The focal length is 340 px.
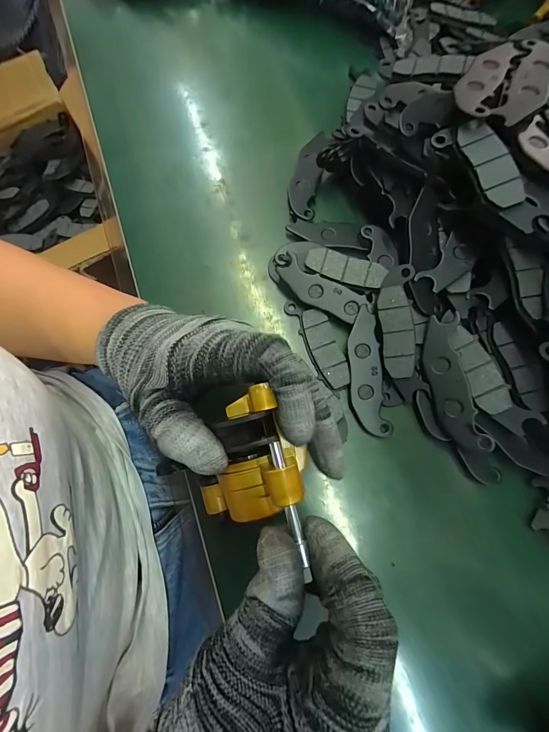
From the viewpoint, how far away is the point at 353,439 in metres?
0.274

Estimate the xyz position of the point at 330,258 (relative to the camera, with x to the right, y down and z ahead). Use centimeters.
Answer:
(4.9, -9.3, 29.4)

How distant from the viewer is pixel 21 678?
0.415 ft

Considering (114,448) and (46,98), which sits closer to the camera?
(114,448)

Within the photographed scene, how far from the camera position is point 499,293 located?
249 mm

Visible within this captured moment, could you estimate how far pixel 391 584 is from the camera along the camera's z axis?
29.16 inches

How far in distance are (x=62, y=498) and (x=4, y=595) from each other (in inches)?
1.84

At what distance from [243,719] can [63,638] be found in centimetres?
8.8

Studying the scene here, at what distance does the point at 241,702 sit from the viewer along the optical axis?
12.4 centimetres

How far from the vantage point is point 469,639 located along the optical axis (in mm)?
577

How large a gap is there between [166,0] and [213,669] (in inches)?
24.71

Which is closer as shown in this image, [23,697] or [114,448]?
[23,697]

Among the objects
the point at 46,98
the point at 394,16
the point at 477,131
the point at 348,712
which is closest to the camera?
the point at 348,712

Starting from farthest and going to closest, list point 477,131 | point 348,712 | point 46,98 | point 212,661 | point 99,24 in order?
1. point 46,98
2. point 99,24
3. point 477,131
4. point 212,661
5. point 348,712

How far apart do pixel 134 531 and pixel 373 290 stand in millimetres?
265

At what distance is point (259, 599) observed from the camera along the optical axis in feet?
0.457

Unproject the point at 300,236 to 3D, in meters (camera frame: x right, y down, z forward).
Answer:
(0.024, -0.120, 0.315)

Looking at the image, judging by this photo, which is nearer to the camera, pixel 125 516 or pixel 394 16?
pixel 125 516

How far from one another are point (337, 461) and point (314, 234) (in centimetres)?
22.3

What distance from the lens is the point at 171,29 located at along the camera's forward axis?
17.27 inches

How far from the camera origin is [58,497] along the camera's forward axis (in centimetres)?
16.6

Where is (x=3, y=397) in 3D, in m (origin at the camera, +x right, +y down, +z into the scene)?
(-0.121, 0.014, 0.152)

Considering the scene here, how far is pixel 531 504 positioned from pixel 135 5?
673 mm
